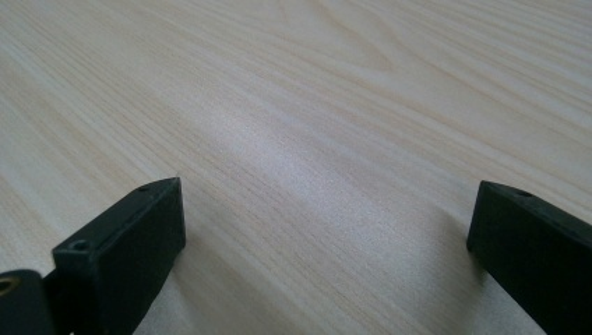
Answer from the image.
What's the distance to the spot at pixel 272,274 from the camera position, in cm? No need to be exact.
Maybe 9 centimeters.
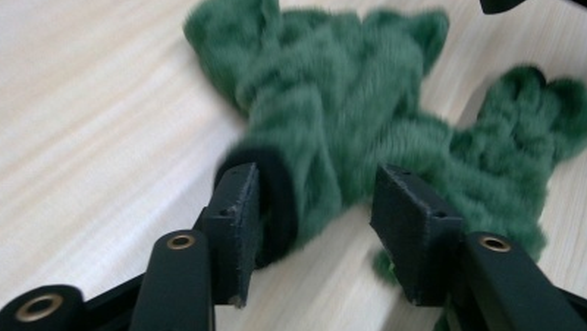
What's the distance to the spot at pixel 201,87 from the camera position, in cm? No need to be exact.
Maybe 21 centimeters.
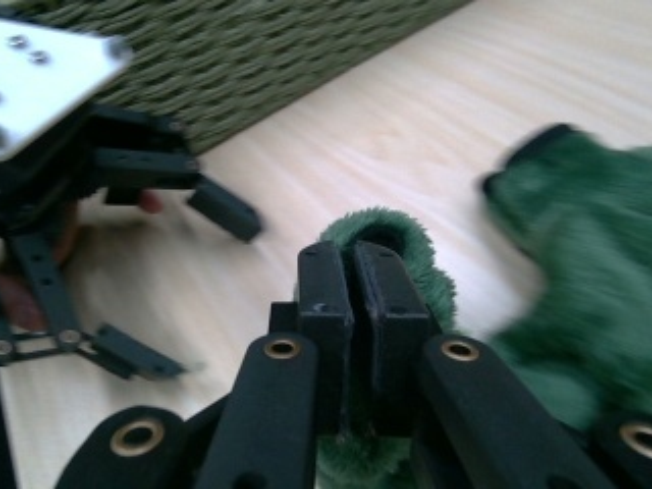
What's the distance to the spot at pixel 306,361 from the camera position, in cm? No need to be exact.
Maybe 7 centimeters.
